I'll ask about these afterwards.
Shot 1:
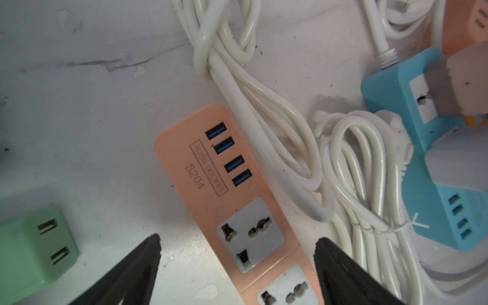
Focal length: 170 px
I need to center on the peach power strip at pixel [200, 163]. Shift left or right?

left

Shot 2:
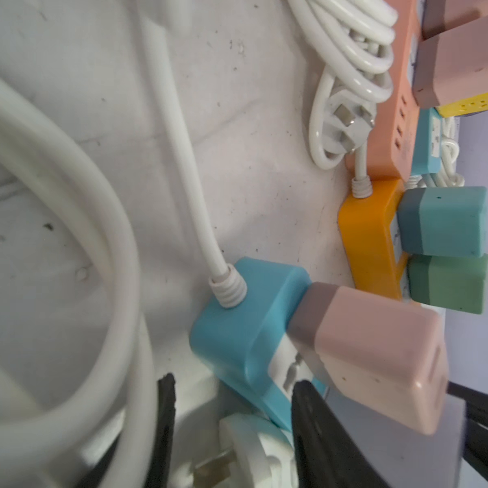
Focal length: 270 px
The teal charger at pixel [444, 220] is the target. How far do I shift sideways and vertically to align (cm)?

right: 13.5 cm, then up: 1.9 cm

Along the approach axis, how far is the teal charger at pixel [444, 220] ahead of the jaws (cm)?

10.2 cm

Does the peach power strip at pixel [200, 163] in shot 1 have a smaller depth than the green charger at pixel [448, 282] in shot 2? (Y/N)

Y

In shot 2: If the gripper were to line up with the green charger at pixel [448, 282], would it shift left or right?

right

